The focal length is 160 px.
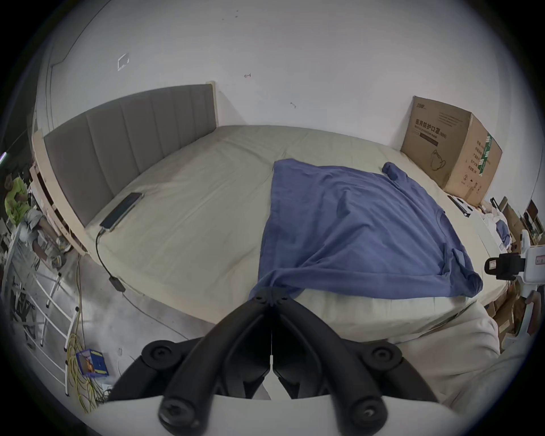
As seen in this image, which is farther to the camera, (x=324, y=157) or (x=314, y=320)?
(x=324, y=157)

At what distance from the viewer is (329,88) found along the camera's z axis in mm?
833

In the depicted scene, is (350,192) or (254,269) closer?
(254,269)

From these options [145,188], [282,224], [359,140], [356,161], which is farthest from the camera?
[359,140]

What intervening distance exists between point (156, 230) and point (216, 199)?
0.530 ft

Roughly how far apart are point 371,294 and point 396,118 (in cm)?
134.8

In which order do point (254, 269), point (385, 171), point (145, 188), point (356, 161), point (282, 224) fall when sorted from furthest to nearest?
point (356, 161)
point (385, 171)
point (145, 188)
point (282, 224)
point (254, 269)

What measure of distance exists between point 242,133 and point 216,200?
69.1cm

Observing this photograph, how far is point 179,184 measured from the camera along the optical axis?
0.438m

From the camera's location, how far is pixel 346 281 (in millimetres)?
212

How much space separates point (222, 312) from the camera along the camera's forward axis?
0.193 meters

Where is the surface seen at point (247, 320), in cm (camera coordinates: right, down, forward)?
(-1.3, 5.1, 7.0)

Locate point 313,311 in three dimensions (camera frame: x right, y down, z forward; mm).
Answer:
(57, 131, 198)

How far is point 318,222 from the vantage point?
32.0 centimetres

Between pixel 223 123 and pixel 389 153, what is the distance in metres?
1.252

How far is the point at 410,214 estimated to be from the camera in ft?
1.145

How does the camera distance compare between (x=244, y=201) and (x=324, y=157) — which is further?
(x=324, y=157)

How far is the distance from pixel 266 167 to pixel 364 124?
99.1 centimetres

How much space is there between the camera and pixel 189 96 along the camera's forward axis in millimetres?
673

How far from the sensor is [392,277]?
213 millimetres

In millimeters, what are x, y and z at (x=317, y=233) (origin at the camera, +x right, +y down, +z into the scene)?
(85, 27, 298)

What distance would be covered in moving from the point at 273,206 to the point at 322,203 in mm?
115

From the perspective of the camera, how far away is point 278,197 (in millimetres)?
378
